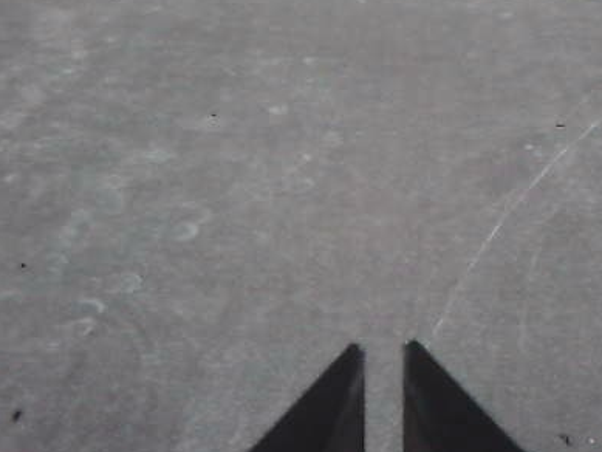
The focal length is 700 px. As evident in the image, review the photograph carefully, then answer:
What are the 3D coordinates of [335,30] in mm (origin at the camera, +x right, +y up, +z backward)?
(28, 165, -581)

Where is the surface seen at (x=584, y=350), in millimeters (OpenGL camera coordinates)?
(118, -52, -282)

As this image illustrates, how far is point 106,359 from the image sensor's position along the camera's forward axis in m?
0.284

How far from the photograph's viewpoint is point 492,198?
37.5 centimetres

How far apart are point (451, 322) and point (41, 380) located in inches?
6.39

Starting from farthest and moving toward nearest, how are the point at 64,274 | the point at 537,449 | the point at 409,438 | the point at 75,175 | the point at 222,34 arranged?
the point at 222,34
the point at 75,175
the point at 64,274
the point at 537,449
the point at 409,438

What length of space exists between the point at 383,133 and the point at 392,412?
0.218 metres

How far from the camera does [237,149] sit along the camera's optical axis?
16.49 inches

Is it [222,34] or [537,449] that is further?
[222,34]

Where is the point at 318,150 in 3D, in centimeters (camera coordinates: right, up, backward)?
(1.0, 4.5, -41.7)

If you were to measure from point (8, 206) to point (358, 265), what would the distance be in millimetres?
179

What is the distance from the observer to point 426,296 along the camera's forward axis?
0.311 meters

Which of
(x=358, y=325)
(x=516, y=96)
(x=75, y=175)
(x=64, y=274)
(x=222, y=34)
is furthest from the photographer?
(x=222, y=34)

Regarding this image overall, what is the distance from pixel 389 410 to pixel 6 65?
391 mm

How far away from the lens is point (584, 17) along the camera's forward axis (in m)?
0.616

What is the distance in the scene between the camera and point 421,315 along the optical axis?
0.988 ft

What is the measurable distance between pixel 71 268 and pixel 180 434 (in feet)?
0.361

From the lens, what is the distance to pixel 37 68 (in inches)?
20.01

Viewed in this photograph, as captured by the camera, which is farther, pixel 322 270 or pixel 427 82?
pixel 427 82

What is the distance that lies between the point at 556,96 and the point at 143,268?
0.314m

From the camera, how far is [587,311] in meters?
0.301

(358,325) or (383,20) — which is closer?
(358,325)

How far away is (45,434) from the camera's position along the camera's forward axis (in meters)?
0.256
